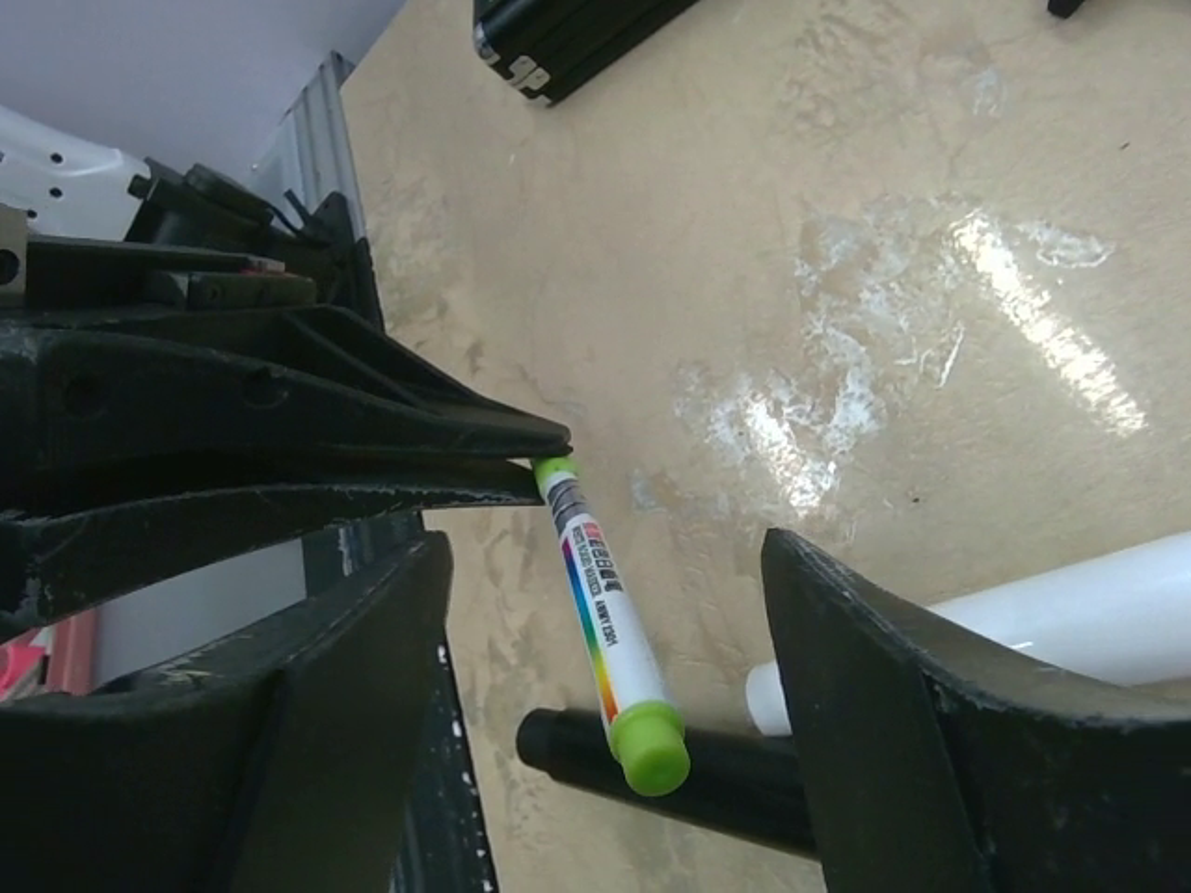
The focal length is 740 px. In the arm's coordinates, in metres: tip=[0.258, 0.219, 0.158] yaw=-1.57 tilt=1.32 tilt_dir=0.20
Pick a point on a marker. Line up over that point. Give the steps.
Marker: at (642, 724)
Spot straight below the gripper: (603, 546)
Offset right in the picture ≈ 0.027 m
Offset up in the picture ≈ -0.035 m
Picture right, in the arm's axes = (cos(yaw), sin(yaw)) = (cos(-1.57), sin(-1.57)) = (0.001, -1.000)
Picture up, in the arm's axes = (-sin(yaw), cos(yaw)) = (1.000, 0.001)
Move = offset right * picture right + offset up * picture up = 0.027 * (0.001, -1.000) + (-0.035) * (1.000, 0.001) = (-0.035, -0.027) m
New position = tip + move = (0.258, 0.219) + (-0.035, -0.027) = (0.223, 0.192) m
Distance to move = sqrt((-0.035)^2 + (-0.027)^2) = 0.044 m
Lined up already (within 0.02 m)? 0.044 >= 0.02, so no
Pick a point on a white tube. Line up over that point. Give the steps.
White tube: at (1106, 618)
Spot straight below the gripper: (603, 546)
Offset right in the picture ≈ 0.075 m
Offset up in the picture ≈ -0.009 m
Picture right, in the arm's axes = (cos(yaw), sin(yaw)) = (cos(-1.57), sin(-1.57)) = (0.001, -1.000)
Picture up, in the arm's axes = (-sin(yaw), cos(yaw)) = (1.000, 0.001)
Move = offset right * picture right + offset up * picture up = 0.075 * (0.001, -1.000) + (-0.009) * (1.000, 0.001) = (-0.009, -0.075) m
New position = tip + move = (0.258, 0.219) + (-0.009, -0.075) = (0.249, 0.144) m
Distance to move = sqrt((-0.009)^2 + (-0.075)^2) = 0.076 m
Lined up already (within 0.02 m)? 0.076 >= 0.02, so no
